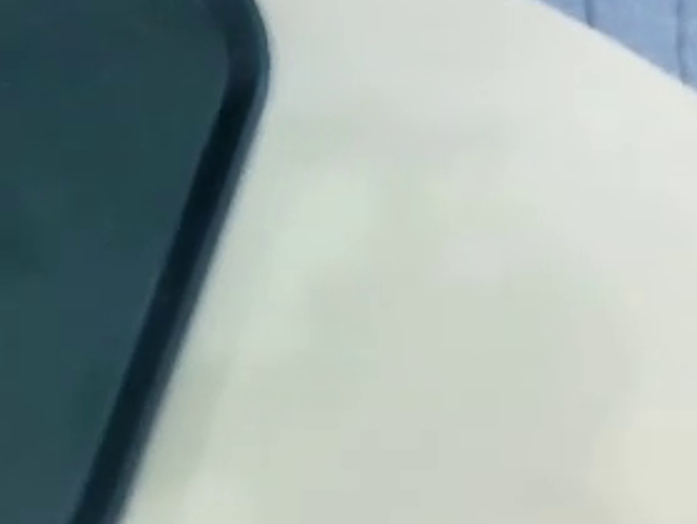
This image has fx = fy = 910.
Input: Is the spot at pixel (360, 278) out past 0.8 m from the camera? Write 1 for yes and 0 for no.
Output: 0
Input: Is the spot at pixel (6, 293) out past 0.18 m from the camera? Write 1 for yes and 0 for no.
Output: 1
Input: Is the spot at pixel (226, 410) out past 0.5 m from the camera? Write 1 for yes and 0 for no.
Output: 0
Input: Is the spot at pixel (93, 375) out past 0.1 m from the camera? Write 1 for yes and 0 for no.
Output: 1
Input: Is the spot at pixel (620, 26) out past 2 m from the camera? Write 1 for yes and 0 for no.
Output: 0
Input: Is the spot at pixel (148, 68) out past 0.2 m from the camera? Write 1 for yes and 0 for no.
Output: 1
